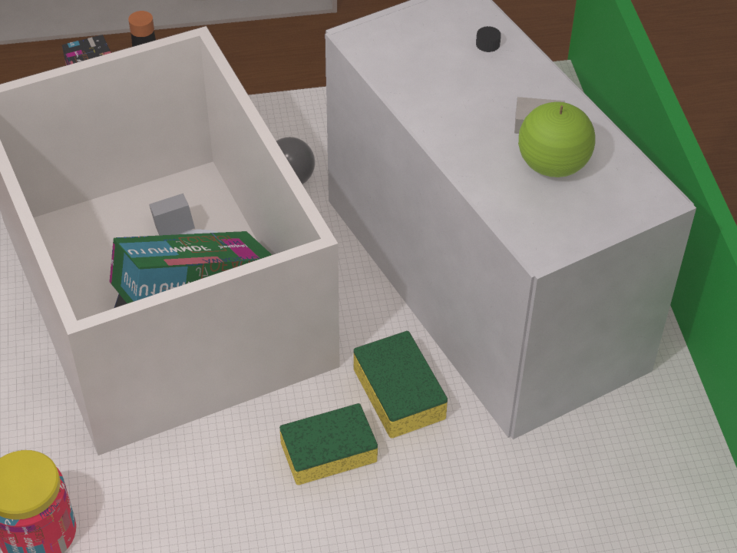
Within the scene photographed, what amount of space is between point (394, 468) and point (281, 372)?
17.4 cm

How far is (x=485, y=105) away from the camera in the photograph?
5.093 feet

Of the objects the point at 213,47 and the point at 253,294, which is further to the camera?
the point at 213,47

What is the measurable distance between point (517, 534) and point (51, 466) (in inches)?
19.76

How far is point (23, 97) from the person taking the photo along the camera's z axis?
1673 mm

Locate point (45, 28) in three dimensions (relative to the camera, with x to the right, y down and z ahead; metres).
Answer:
(-0.764, -0.586, 3.304)

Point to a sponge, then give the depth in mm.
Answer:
(328,444), 1552 mm

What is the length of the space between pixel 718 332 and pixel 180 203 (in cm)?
67.3

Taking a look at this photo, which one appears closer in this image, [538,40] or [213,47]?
[213,47]

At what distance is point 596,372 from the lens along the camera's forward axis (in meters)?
1.593

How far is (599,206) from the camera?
1452mm

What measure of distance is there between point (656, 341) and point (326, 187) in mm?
500

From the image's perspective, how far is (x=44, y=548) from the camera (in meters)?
1.464

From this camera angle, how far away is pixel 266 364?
1.597m

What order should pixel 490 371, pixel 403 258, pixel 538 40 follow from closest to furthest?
1. pixel 490 371
2. pixel 403 258
3. pixel 538 40

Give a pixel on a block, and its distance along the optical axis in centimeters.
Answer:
(172, 215), 175.0 centimeters

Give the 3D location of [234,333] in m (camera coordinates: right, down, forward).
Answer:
(-0.147, 0.063, 1.532)

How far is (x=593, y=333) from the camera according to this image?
152.4 cm

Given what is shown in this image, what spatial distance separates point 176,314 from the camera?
4.810ft
